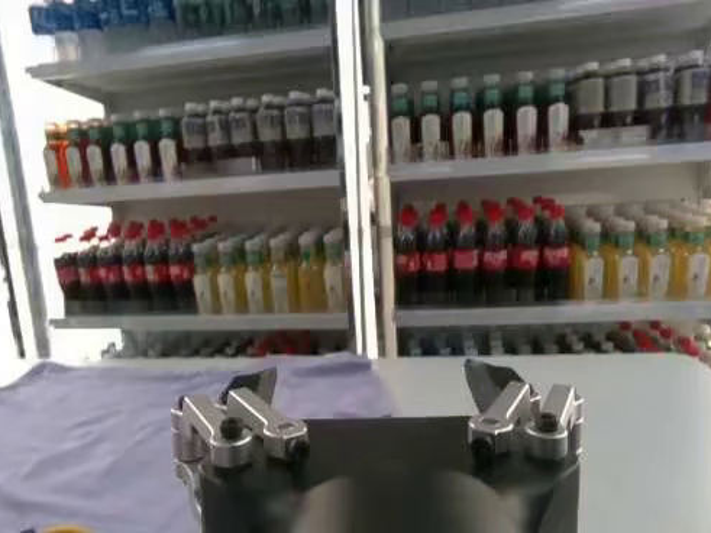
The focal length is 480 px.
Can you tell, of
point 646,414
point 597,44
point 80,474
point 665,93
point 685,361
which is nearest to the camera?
point 80,474

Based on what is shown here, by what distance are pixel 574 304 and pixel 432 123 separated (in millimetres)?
498

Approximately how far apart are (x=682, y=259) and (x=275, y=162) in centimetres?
92.3

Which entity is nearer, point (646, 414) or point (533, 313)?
point (646, 414)

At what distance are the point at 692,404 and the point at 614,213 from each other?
75.1cm

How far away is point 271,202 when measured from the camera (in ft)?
4.074

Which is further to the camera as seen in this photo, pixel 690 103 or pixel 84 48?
pixel 84 48

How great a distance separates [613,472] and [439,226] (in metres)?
0.685

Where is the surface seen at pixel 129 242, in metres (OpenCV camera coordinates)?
(-0.531, -0.056, 1.131)

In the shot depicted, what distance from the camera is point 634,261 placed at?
107.2cm

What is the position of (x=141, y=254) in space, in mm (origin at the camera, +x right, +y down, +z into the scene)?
(-496, -28, 1115)

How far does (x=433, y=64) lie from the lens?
43.89 inches

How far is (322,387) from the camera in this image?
575 mm

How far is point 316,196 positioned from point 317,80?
27.7 centimetres

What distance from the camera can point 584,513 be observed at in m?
0.353

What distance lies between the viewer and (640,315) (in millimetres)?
1025

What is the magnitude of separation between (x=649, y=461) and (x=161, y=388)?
0.523 m

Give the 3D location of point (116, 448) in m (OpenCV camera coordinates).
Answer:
(-0.229, 0.174, 0.459)

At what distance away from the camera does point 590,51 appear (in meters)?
1.085

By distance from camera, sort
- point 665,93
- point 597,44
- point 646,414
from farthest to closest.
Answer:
point 597,44
point 665,93
point 646,414

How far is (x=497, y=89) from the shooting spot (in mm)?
996

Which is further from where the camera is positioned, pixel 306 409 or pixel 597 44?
pixel 597 44

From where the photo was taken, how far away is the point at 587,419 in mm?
483
